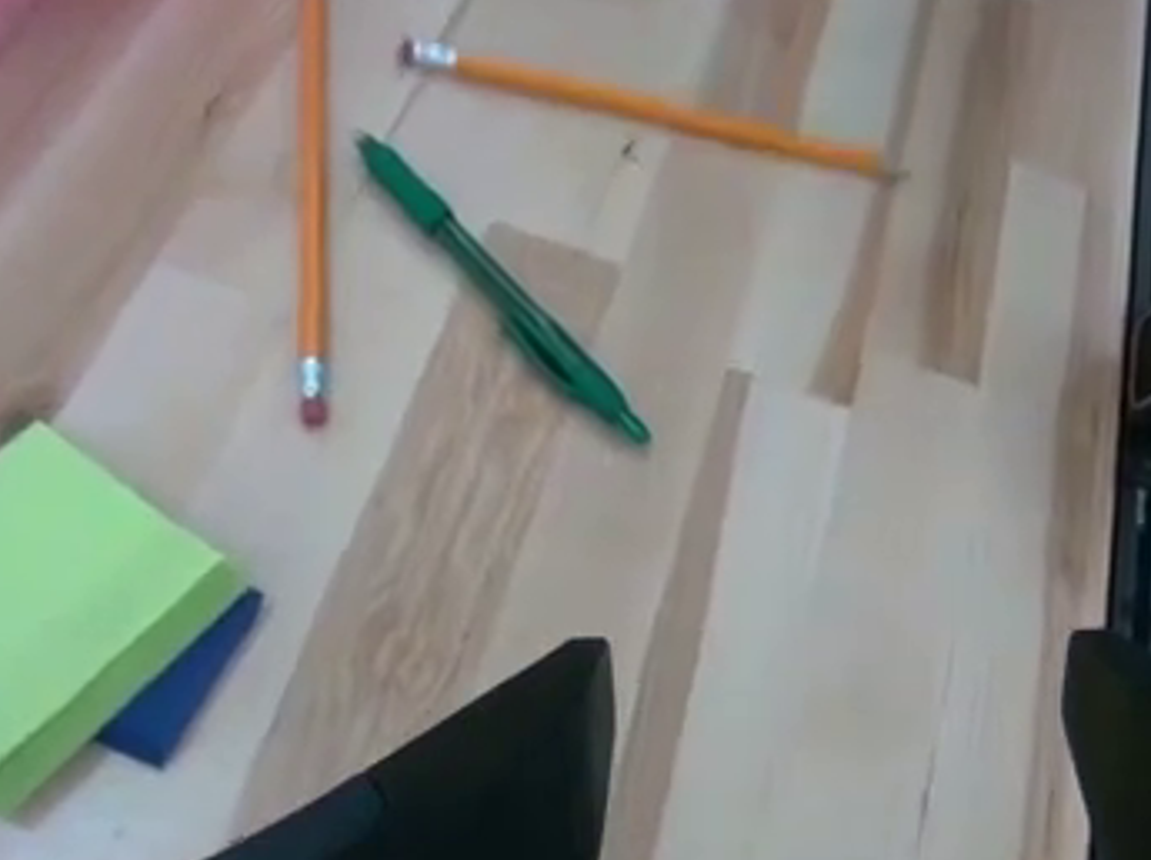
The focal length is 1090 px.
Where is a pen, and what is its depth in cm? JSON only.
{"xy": [535, 331], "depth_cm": 34.5}
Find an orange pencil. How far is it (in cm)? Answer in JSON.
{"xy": [432, 55], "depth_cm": 39.0}
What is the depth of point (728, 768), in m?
0.309
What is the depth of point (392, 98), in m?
0.379
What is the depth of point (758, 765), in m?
0.311
